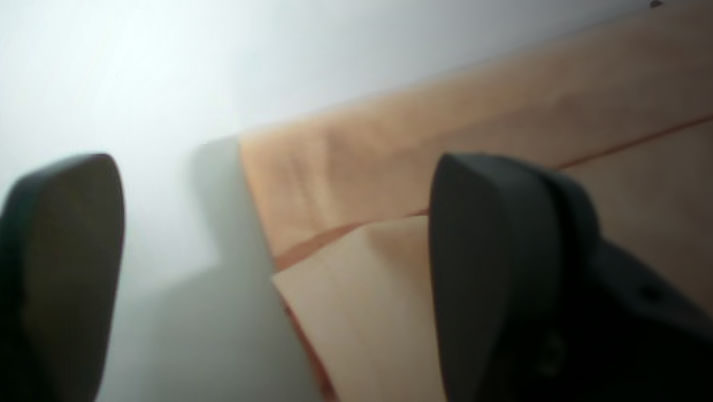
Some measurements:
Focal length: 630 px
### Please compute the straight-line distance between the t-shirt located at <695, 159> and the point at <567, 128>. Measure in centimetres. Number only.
3.6

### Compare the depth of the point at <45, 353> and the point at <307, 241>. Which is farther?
point at <307, 241>

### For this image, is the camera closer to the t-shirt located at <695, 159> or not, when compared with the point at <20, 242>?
no

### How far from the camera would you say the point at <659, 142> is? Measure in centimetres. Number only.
19.0

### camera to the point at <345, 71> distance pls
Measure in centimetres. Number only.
19.1

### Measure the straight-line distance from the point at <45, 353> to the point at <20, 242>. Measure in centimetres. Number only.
1.5

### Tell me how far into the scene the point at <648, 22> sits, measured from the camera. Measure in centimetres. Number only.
18.7

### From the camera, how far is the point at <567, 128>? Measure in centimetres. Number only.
19.0

